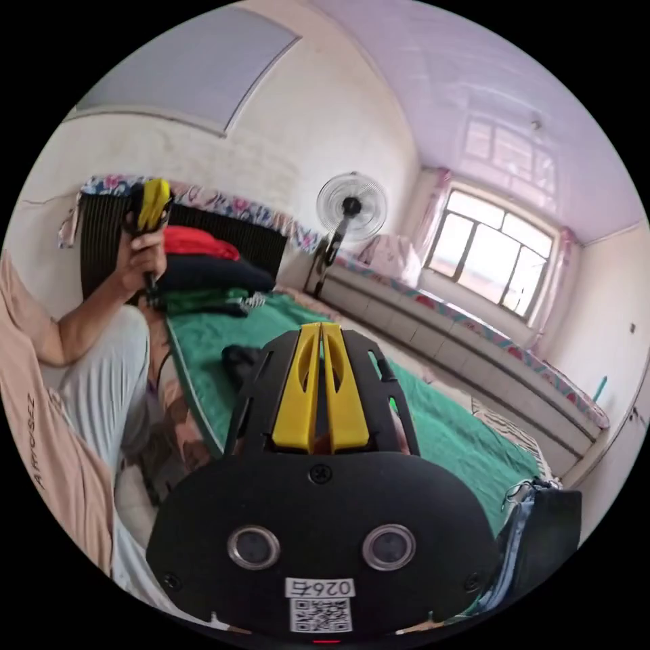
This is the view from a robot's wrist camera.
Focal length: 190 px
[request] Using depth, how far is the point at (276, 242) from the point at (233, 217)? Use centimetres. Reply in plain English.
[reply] The point at (276, 242) and the point at (233, 217) sit about 44.8 centimetres from each other.
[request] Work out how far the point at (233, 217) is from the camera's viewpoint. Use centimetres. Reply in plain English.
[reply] The z-distance from the camera to the point at (233, 217) is 112.0 centimetres.
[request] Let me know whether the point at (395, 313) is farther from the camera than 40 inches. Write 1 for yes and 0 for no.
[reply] 1
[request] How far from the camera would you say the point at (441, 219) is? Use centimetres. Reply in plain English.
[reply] From the viewpoint of this photo, the point at (441, 219) is 290.1 centimetres away.
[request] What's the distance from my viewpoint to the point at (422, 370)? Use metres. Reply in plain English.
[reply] The depth of the point at (422, 370) is 1.101 metres.
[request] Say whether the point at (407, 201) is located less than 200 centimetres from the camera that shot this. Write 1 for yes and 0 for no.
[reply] 0
